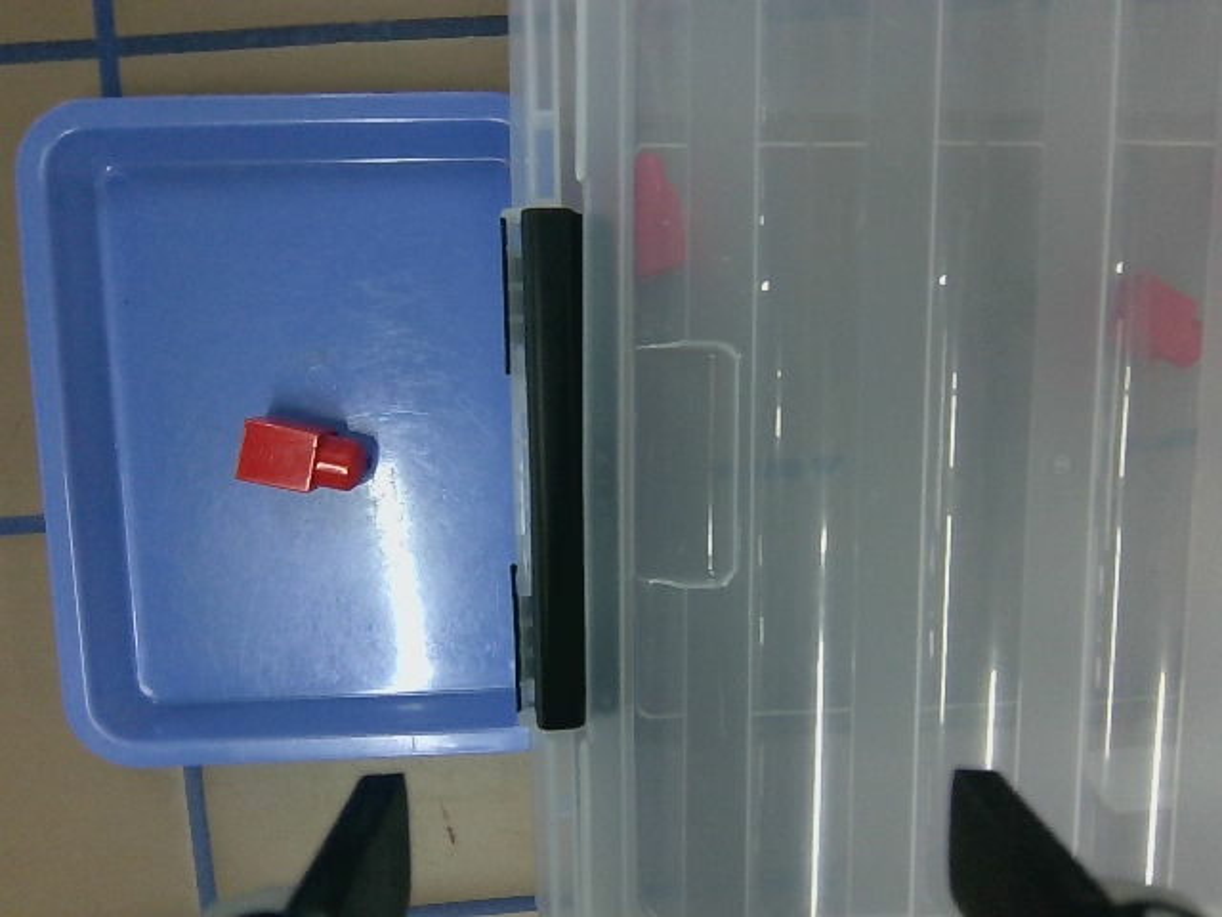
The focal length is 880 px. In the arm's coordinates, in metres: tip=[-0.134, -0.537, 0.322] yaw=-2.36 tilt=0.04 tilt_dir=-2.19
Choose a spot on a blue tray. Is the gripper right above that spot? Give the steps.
Blue tray: at (239, 258)
Where the gripper would land: (616, 510)
Offset right in the image ~ -0.194 m
Offset up in the image ~ 0.134 m
Image right, in the arm's axes = (cos(yaw), sin(yaw)) = (cos(-2.36), sin(-2.36)) = (-0.710, -0.704)
Image up, in the arm's axes = (-sin(yaw), cos(yaw)) = (0.704, -0.710)
Move = offset right * image right + offset up * image up = -0.194 * (-0.710, -0.704) + 0.134 * (0.704, -0.710) = (0.232, 0.041) m
Target = tip + move = (-0.134, -0.537) + (0.232, 0.041) = (0.098, -0.496) m
Length of the move = sqrt(0.232**2 + 0.041**2) = 0.236 m
Lined up (within 0.02 m)? 0.236 >= 0.02, so no
